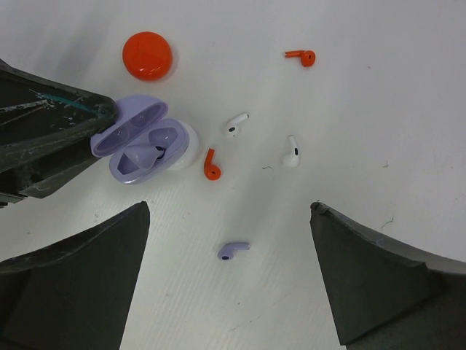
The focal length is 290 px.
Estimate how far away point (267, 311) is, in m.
0.277
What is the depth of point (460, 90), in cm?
30.6
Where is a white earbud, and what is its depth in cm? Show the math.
Pixel: (290, 160)
Edge pixels: (291, 135), (291, 167)
Size in the image = 167 - 135 = 32 px
True size ~ 3.3 cm
Distance from the camera = focal length * true size / size in the image = 290 * 3.3 / 32 = 29.9 cm
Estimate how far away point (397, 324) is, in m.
0.072
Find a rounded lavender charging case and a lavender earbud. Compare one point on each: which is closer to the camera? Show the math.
Rounded lavender charging case: at (146, 145), depth ~ 15.4 cm
Lavender earbud: at (226, 254), depth ~ 26.9 cm
Comparison: 15.4 < 26.9
Answer: rounded lavender charging case
